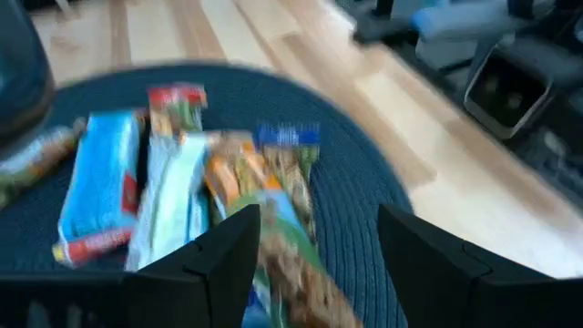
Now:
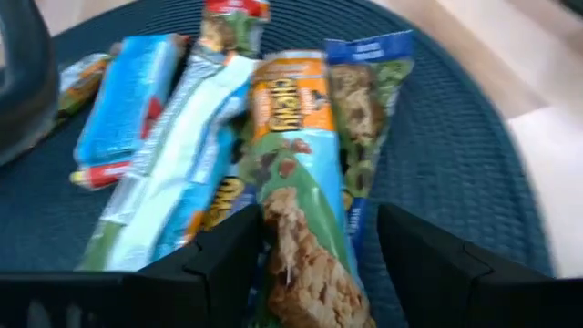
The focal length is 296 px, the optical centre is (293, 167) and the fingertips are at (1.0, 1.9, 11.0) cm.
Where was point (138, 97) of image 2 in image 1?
[112, 173]
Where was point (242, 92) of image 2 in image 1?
[205, 167]
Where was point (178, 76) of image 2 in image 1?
[143, 151]
